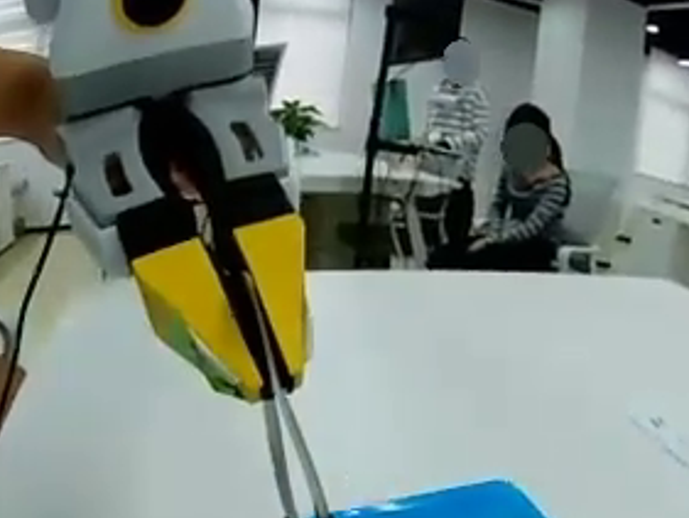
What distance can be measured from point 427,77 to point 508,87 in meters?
0.819

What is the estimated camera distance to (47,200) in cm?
392.6

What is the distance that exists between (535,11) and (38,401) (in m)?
5.285

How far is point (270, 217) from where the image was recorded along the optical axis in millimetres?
152

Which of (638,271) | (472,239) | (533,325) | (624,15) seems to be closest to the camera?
(533,325)

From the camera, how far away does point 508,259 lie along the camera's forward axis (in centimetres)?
220.1

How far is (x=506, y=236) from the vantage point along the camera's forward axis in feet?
7.117

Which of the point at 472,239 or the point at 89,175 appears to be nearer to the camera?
the point at 89,175

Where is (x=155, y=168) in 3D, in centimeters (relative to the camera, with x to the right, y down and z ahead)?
(-6.6, -3.4, 17.2)

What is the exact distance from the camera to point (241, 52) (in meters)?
0.189

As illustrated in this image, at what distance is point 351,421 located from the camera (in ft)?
1.343

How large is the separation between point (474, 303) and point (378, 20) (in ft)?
14.064

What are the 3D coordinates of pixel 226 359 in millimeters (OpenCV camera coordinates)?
(-29, 24, 122)

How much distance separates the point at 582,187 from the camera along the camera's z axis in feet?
7.430

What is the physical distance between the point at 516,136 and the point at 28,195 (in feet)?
12.560

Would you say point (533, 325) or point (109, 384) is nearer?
point (109, 384)

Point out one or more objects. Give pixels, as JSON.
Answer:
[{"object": "tweezers", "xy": [295, 455]}]

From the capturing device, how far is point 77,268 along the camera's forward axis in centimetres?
302.8
